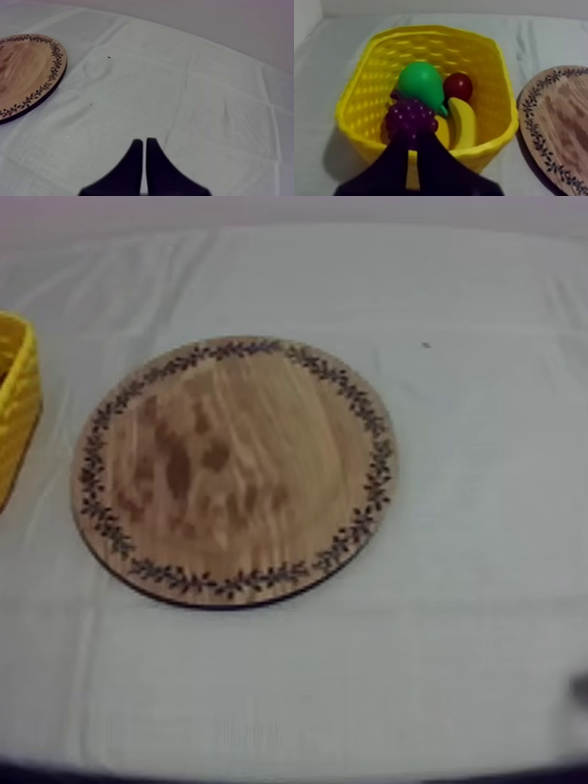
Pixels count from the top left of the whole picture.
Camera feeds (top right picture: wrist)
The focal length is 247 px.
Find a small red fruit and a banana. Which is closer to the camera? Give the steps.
Small red fruit: pixel (458, 86), depth ~ 37.6 cm
Banana: pixel (464, 123), depth ~ 32.6 cm
Comparison: 32.6 < 37.6
Answer: banana
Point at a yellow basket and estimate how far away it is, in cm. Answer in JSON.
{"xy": [365, 84], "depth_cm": 33.9}
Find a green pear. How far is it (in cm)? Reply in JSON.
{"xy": [421, 82], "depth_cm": 36.5}
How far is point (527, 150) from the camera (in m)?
0.31
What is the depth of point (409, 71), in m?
0.37
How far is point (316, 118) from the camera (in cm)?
41.0
